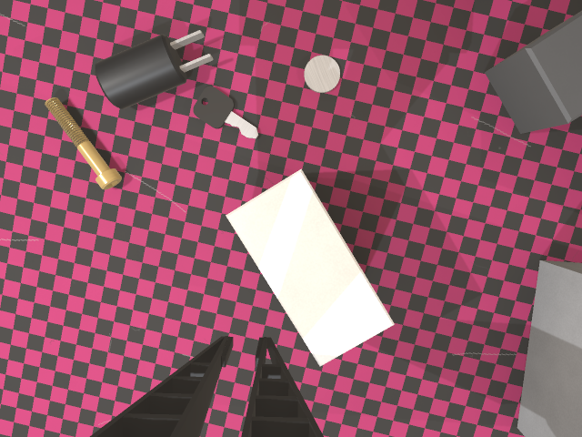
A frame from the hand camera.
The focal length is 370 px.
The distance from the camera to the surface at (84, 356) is nine inches.
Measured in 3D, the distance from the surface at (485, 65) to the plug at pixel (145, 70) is seven inches.
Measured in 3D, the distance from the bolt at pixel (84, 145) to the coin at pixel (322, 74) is five inches.
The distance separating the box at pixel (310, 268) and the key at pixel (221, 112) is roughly four inches.
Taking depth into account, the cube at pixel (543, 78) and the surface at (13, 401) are fourteen inches apart.
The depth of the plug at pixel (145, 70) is seven inches.
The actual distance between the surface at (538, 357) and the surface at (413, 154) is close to five inches.
